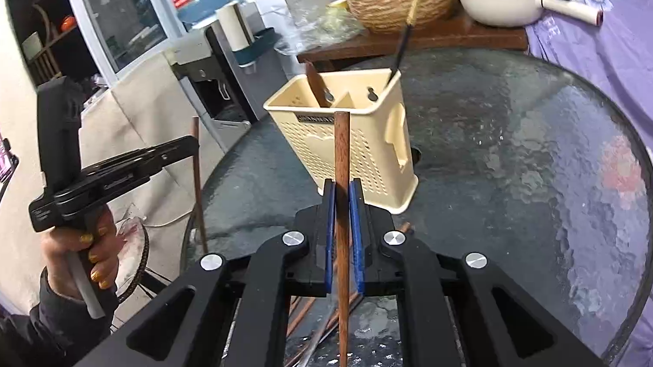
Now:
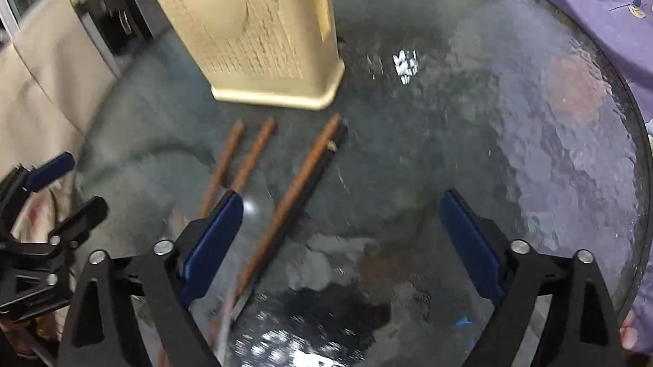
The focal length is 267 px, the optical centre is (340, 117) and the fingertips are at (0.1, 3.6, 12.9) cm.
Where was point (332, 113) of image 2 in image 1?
[405, 217]
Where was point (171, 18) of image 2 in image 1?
[290, 143]
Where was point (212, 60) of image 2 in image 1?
[320, 171]
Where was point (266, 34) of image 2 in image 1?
[361, 167]
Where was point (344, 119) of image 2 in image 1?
[413, 222]
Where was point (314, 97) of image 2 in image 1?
[394, 206]
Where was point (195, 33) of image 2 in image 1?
[309, 155]
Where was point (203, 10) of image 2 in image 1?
[318, 146]
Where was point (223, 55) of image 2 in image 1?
[330, 171]
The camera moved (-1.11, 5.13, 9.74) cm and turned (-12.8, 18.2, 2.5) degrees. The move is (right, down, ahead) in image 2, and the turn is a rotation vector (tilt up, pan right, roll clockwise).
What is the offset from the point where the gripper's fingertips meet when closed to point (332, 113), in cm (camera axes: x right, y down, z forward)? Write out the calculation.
In image 1: (405, 217)
Lens distortion: too large to triangulate
Depth ≈ 22.0 cm
Right of the camera = (x - centre x) · depth / focal length = (332 - 340) · 22.0 / 267 = -0.7 cm
Down from the camera = (y - centre y) · depth / focal length = (113 - 117) · 22.0 / 267 = -0.3 cm
From the fingertips = (right, down, depth) - fingertips = (-0.7, -0.3, 22.0) - (0.1, 3.6, 12.9) = (-0.8, -3.9, 9.1) cm
Between the fingers? no
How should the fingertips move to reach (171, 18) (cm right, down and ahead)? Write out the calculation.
In image 1: (290, 143)
Lens distortion: too large to triangulate
Depth ≈ 18.2 cm
Right of the camera ≈ -14.3 cm
Down from the camera ≈ -8.4 cm
From the fingertips = (right, down, depth) - fingertips = (-14.3, -8.4, 18.2) - (0.1, 3.6, 12.9) = (-14.4, -12.0, 5.3) cm
Between the fingers? no
